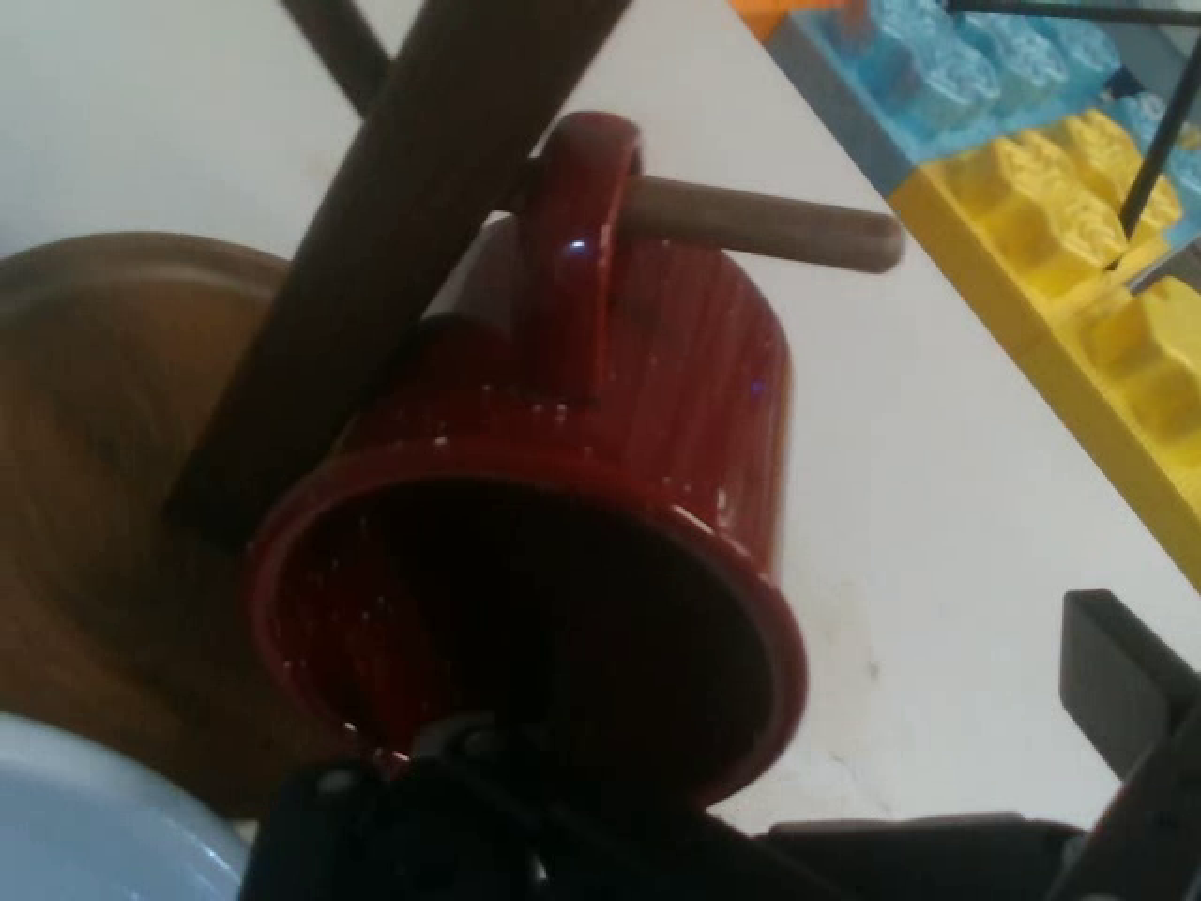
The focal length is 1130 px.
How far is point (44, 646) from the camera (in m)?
0.238
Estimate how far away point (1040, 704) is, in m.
0.418
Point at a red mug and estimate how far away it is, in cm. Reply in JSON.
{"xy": [498, 567], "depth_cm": 26.2}
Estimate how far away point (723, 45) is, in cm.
55.1
